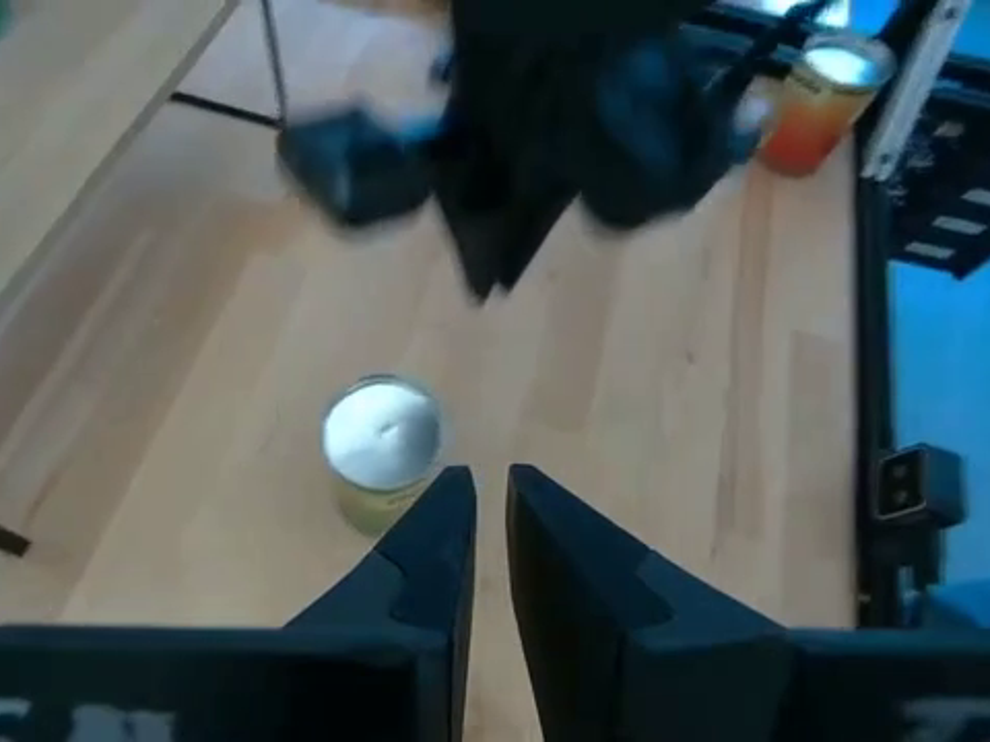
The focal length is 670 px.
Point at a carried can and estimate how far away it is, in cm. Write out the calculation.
Pixel: (842, 71)
Opposite edges: (789, 77), (851, 125)
Size in the image = √((851 - 789)² + (125 - 77)²) = 78 px
Real size ≈ 6.4 cm
Depth = focal length × real size / size in the image = 670 × 6.4 / 78 = 55.0 cm
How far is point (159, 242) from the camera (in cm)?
53.2
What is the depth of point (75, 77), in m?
0.405
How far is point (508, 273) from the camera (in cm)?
31.1
